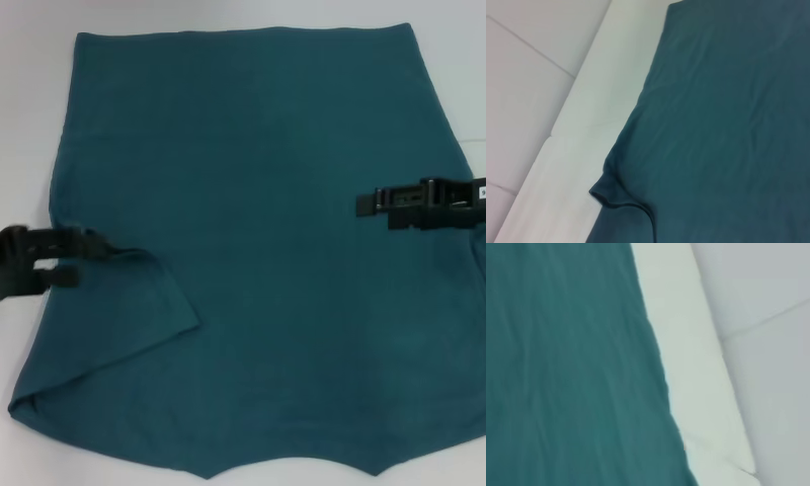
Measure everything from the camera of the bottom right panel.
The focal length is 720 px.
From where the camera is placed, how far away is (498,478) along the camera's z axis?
392 mm

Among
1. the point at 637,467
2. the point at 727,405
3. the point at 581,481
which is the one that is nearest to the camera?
the point at 581,481

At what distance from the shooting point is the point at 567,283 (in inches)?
23.51

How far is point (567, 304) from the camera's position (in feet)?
1.901

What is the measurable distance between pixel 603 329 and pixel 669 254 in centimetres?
35.3

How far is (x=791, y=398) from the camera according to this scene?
0.939 m

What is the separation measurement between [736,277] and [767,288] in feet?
0.166

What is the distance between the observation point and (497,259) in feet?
1.651

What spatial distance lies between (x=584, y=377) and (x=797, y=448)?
44.1 centimetres

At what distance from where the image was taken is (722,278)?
1.042m

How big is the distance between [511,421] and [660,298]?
1.406ft

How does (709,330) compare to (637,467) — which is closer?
(637,467)

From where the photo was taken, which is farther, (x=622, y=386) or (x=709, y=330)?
(x=709, y=330)

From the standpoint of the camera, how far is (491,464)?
15.38 inches

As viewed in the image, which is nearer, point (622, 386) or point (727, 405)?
point (622, 386)

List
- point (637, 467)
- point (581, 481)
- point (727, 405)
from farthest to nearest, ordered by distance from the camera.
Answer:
point (727, 405), point (637, 467), point (581, 481)

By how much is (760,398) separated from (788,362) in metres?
0.057

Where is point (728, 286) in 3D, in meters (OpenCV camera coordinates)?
(0.109, -0.106, 1.032)

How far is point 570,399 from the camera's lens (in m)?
0.514

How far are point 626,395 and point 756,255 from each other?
18.82 inches

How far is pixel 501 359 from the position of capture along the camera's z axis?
1.473ft

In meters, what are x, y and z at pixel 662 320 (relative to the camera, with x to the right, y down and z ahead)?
(0.016, -0.047, 0.808)

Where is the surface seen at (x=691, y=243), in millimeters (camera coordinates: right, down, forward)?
(61, -174, 1085)
